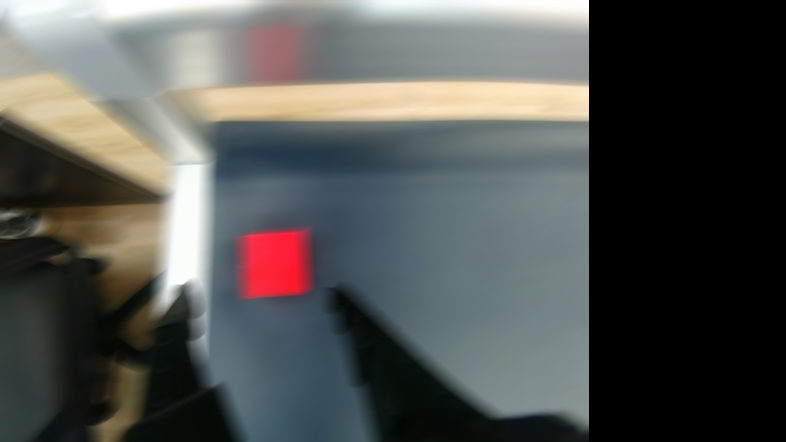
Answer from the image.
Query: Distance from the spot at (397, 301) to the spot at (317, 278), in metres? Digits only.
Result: 0.051
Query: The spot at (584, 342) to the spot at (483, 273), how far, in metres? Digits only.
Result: 0.071
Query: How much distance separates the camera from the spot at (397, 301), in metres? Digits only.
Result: 0.196
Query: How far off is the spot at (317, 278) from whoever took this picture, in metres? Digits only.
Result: 0.200
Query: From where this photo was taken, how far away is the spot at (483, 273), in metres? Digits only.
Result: 0.196
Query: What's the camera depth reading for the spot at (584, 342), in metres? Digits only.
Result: 0.187
